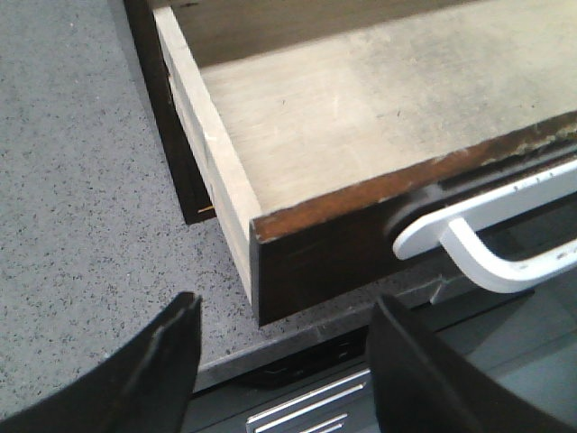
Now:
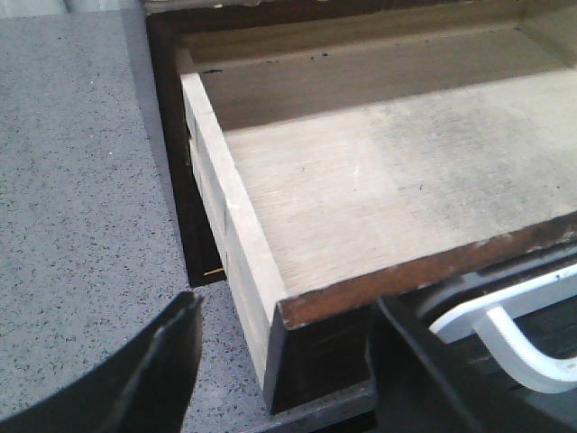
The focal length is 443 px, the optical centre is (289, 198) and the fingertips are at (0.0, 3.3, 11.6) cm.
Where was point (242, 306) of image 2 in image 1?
[229, 233]
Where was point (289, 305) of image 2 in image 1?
[261, 222]
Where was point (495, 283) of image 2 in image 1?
[455, 197]
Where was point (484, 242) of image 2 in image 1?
[442, 157]
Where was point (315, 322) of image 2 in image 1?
[285, 236]
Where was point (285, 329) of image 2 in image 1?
[258, 243]
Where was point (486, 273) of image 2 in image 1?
[448, 188]
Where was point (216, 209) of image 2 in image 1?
[198, 144]
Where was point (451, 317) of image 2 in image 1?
[414, 229]
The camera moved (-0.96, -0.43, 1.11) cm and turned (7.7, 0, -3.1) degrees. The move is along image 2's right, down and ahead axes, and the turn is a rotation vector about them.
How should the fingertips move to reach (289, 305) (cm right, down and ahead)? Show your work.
Same point in image 1: (261, 222)
Lens distortion: small
Corrected for the turn = (261, 222) rotated by (-7.7, 0, 3.1) degrees = (258, 281)
Shift in x = 258 - 289 = -31 px
Pixels from centre = 258 - 289 = -31 px
Depth = (focal length * move right - pixels from centre * move ahead) / shift = (443 * (-0.96) - (-31) * 1.11) / (-31) = (-425.28 - (-34.41)) / (-31) = -390.87 / (-31) = 12.6 cm
Right of the camera = (x - centre x) * depth / focal length = (289 - 289) * 12.6 / 443 = 0.0 cm
Down from the camera = (y - centre y) * depth / focal length = (305 - 198) * 12.6 / 443 = 3.0 cm
Offset = (right, down, depth) - fingertips = (0.0, 3.0, 12.6) - (0.0, 3.3, 11.6) = (0.0, -0.3, 1.0) cm
Between the fingers? maybe
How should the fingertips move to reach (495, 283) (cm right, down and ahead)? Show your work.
Same point in image 1: (455, 197)
Lens distortion: small
Corrected for the turn = (455, 197) rotated by (-7.7, 0, 3.1) degrees = (455, 266)
Shift in x = 455 - 495 = -40 px
Pixels from centre = 455 - 289 = 166 px
Depth = (focal length * move right - pixels from centre * move ahead) / shift = (443 * (-0.96) - 166 * 1.11) / (-40) = (-425.28 - 184.26) / (-40) = -609.54 / (-40) = 15.2 cm
Right of the camera = (x - centre x) * depth / focal length = (495 - 289) * 15.2 / 443 = 7.1 cm
Down from the camera = (y - centre y) * depth / focal length = (283 - 198) * 15.2 / 443 = 2.9 cm
Offset = (right, down, depth) - fingertips = (7.1, 2.9, 15.2) - (0.0, 3.3, 11.6) = (7.1, -0.4, 3.6) cm
Between the fingers? no
